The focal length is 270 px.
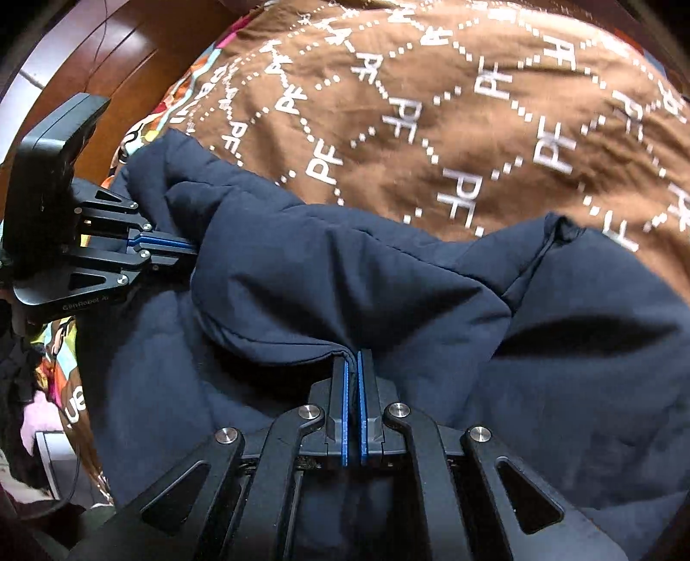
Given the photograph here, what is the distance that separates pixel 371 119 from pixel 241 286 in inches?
5.59

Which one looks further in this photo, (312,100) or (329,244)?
(312,100)

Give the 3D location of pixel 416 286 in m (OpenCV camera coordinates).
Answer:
(0.027, -0.002, 0.098)

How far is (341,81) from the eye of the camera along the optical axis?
0.542ft

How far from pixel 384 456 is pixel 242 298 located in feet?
0.297

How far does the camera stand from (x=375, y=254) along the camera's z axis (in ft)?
0.344

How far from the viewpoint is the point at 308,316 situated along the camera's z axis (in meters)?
0.112

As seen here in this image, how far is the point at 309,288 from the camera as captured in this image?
0.111 meters

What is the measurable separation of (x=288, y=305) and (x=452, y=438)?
0.274 feet

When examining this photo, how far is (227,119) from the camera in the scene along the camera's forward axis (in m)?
0.202

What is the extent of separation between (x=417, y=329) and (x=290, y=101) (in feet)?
0.674

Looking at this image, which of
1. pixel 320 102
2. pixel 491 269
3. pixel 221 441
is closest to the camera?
pixel 221 441

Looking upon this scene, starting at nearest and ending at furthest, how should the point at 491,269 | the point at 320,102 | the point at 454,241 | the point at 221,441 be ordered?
the point at 221,441 < the point at 491,269 < the point at 454,241 < the point at 320,102

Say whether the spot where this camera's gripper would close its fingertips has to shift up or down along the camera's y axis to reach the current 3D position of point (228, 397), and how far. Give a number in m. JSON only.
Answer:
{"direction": "down", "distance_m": 0.022}

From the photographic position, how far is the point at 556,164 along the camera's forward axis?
9.9 centimetres

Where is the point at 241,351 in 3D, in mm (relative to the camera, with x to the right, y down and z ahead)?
(-49, 28, 115)

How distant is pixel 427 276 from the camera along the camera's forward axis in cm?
9.7

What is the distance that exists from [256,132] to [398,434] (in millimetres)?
232

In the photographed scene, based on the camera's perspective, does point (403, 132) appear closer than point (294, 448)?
No

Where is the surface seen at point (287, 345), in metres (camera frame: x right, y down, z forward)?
(-0.026, 0.024, 0.112)

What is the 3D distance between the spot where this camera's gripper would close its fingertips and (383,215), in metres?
0.092

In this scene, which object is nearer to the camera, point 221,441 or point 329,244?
point 221,441

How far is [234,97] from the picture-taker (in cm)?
20.4

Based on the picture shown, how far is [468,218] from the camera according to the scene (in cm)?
13.3

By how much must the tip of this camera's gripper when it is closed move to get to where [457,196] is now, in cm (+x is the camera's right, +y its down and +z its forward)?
(6.3, -9.1, 0.6)

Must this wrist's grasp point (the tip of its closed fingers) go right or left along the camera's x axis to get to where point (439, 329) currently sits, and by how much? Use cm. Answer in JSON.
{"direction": "right", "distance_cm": 3.6}

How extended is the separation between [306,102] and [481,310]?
0.200 m
